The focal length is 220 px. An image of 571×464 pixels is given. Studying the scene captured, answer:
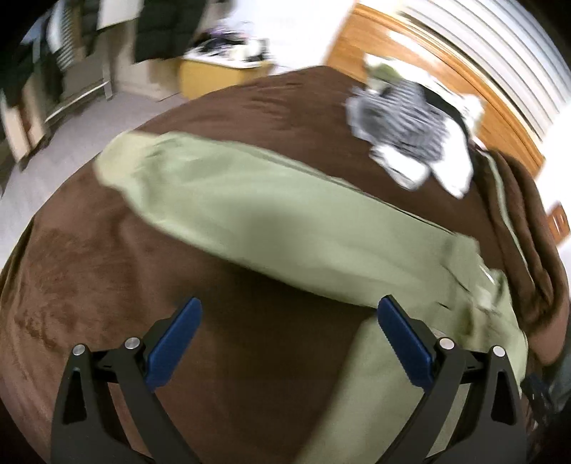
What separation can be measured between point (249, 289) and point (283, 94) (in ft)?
1.584

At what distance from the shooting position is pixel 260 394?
15.0 cm

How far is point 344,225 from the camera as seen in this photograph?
10.58 inches

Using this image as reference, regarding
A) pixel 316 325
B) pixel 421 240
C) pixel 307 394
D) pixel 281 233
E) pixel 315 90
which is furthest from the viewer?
pixel 315 90

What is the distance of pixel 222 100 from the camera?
36.3cm

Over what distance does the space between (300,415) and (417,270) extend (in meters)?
0.242

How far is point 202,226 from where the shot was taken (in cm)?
20.5

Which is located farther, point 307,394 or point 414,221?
point 414,221

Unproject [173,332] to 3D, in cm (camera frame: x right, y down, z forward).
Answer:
(-4.7, 4.0, 7.7)

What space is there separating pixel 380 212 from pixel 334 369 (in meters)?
0.232

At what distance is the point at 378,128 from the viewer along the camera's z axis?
42.1cm

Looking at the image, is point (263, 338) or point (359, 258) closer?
point (263, 338)

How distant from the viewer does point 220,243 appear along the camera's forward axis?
0.203 metres

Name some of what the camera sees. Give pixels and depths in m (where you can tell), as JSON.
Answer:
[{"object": "pale green jacket", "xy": [268, 221], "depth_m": 0.234}, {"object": "striped garment", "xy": [403, 121], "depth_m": 0.376}, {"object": "wooden headboard", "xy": [445, 74]}]

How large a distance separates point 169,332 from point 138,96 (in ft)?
5.652

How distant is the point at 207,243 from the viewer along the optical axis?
0.199 meters

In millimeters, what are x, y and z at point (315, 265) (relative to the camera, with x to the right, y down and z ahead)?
(29, 29, 222)

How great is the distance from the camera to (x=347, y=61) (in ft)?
2.681
